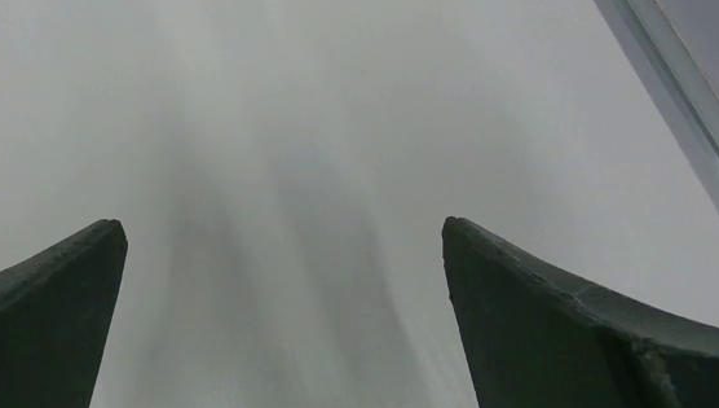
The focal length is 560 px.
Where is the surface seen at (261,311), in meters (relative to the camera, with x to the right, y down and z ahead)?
(-0.034, 0.036, 0.190)

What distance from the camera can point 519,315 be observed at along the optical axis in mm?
107

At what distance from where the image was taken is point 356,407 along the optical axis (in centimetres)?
18.9

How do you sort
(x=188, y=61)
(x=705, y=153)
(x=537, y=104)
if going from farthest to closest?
(x=705, y=153) > (x=537, y=104) > (x=188, y=61)

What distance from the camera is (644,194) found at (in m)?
0.237

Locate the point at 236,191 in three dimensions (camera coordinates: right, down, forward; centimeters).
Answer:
(-4.5, -0.5, 19.9)

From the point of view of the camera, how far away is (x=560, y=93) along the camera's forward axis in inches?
9.56

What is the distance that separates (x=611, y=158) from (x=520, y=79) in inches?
1.87

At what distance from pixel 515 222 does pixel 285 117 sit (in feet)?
0.314

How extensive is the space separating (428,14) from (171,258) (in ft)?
0.481

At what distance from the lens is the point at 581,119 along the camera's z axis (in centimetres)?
24.1

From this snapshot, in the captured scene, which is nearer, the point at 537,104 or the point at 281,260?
the point at 281,260

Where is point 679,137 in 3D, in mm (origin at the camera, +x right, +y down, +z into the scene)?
(143, -31, 271)

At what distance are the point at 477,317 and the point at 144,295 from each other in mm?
111

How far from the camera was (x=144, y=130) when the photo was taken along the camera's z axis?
0.197 meters

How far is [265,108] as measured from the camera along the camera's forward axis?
0.210 metres

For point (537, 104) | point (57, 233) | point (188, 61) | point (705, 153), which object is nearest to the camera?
point (57, 233)

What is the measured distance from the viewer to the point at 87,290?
0.117m

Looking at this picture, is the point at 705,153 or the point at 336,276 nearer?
the point at 336,276

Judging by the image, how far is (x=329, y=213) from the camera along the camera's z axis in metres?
0.205

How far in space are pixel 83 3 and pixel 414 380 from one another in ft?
0.618

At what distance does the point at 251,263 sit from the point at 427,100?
9.6 cm

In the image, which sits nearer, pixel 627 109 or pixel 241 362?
pixel 241 362
